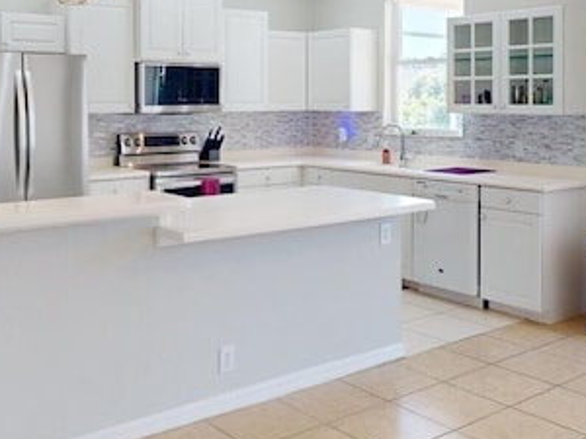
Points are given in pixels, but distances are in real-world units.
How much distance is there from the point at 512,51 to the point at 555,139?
70cm

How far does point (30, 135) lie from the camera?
476cm

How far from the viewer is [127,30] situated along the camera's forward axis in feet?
18.9

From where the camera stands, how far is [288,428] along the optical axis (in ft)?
11.8

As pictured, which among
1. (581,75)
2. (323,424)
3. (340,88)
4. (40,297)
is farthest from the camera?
(340,88)

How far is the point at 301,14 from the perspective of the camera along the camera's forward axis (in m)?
7.50

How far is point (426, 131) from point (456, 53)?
0.91 m

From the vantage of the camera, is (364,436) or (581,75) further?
(581,75)

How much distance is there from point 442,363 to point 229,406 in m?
1.37

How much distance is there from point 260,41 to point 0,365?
14.4 feet

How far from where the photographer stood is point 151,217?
333 centimetres

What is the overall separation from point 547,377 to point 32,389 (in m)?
2.69

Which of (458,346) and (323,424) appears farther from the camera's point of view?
(458,346)

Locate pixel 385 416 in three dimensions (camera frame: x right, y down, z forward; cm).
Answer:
(42, 90, 376)

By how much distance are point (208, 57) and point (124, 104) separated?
2.74 feet

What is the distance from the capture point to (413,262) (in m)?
6.12

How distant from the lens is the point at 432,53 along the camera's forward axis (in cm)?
685

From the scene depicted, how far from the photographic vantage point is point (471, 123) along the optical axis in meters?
6.31

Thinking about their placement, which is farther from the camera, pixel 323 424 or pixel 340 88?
pixel 340 88

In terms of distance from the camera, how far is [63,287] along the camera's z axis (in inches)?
123

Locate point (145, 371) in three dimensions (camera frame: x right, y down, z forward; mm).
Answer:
(-642, 658, 3434)

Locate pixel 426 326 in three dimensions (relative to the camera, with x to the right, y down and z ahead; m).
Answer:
(0.85, 0.69, 5.27)

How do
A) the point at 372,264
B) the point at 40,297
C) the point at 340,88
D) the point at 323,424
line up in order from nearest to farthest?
the point at 40,297
the point at 323,424
the point at 372,264
the point at 340,88
